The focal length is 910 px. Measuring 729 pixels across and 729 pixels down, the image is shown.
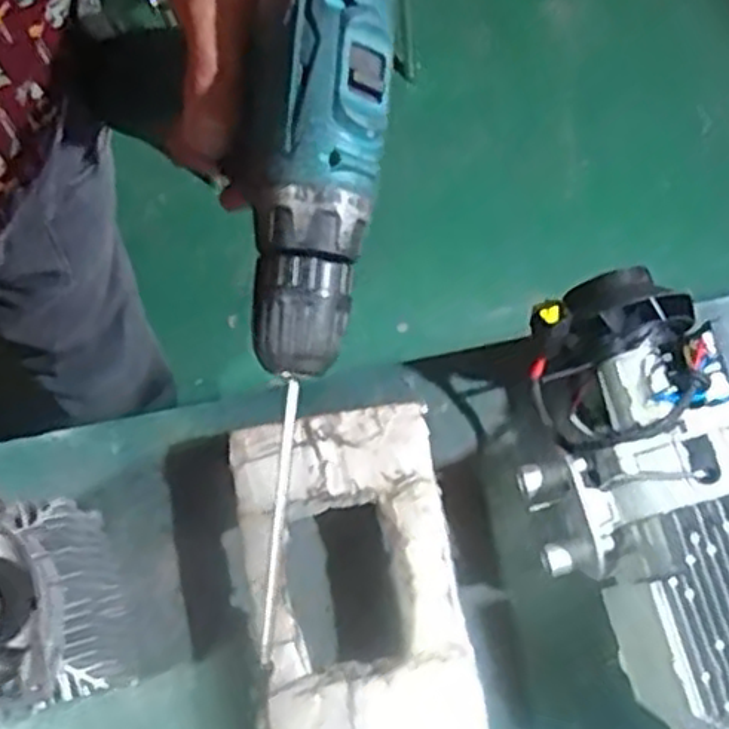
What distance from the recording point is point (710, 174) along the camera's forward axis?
5.384 ft

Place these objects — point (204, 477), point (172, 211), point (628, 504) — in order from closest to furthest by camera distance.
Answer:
point (628, 504), point (204, 477), point (172, 211)

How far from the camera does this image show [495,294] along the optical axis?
5.162 feet

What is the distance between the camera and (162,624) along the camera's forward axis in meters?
0.663

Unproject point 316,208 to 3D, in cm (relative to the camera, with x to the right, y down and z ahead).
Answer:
(-1.8, -6.0, 35.9)

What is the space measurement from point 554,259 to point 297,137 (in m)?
1.285

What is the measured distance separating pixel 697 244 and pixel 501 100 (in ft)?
1.457

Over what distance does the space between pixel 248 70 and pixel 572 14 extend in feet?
4.938

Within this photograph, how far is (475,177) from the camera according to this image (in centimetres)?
164.3

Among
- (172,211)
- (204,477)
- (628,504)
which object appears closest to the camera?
(628,504)

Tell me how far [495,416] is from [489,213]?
968 mm

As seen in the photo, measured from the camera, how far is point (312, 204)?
1.173ft

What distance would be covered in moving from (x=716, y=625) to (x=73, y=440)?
48.1 cm

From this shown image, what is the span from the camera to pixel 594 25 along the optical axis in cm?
172.6

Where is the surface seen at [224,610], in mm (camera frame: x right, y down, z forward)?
(-103, 182, 662)

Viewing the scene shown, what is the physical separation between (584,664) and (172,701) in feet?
0.998

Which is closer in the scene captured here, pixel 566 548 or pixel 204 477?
pixel 566 548

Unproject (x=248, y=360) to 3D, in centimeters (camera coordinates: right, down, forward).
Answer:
(-18.2, -0.6, 143.7)

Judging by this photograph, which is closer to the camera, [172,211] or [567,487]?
[567,487]

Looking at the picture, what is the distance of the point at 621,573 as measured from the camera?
618 millimetres

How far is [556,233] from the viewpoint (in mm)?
1610

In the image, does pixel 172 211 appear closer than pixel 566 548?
No

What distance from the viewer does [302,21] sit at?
0.360 meters
